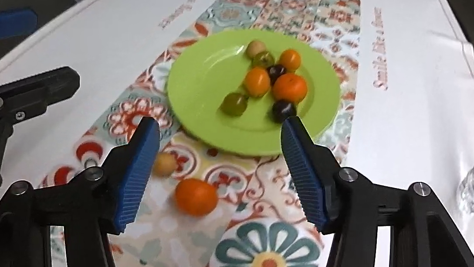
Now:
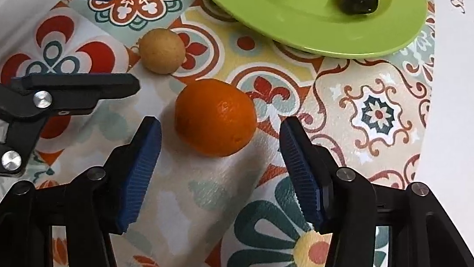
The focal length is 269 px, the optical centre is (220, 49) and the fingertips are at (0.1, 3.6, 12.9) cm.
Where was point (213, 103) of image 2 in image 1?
[196, 187]
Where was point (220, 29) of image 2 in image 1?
[196, 145]
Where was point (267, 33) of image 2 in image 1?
[223, 148]
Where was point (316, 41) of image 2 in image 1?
[255, 147]
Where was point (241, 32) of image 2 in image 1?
[209, 146]
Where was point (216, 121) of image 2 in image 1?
[198, 196]
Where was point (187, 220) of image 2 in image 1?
[188, 253]
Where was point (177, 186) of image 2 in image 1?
[180, 235]
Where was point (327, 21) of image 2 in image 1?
[262, 132]
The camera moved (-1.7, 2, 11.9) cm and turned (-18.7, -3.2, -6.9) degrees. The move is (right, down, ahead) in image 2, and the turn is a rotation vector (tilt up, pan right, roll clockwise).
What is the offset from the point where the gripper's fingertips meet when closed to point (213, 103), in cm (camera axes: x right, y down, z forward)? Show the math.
Same point in image 1: (196, 187)
Lens distortion: too large to triangulate
Depth: about 11.2 cm
Right of the camera = (x - centre x) * depth / focal length = (213 - 220) * 11.2 / 269 = -0.3 cm
Down from the camera = (y - centre y) * depth / focal length = (103 - 49) * 11.2 / 269 = 2.2 cm
From the fingertips = (right, down, depth) - fingertips = (-0.3, 2.2, 11.2) - (0.1, 3.6, 12.9) = (-0.4, -1.4, -1.7) cm
Would closing now pinch that exact spot? maybe
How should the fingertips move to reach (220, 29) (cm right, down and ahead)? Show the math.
Same point in image 1: (196, 145)
Lens distortion: too large to triangulate
Depth: about 17.9 cm
Right of the camera = (x - centre x) * depth / focal length = (220 - 220) * 17.9 / 269 = 0.0 cm
Down from the camera = (y - centre y) * depth / focal length = (29 - 49) * 17.9 / 269 = -1.3 cm
From the fingertips = (right, down, depth) - fingertips = (0.0, -1.3, 17.9) - (0.1, 3.6, 12.9) = (-0.1, -4.9, 5.0) cm
Would closing now pinch that exact spot? no
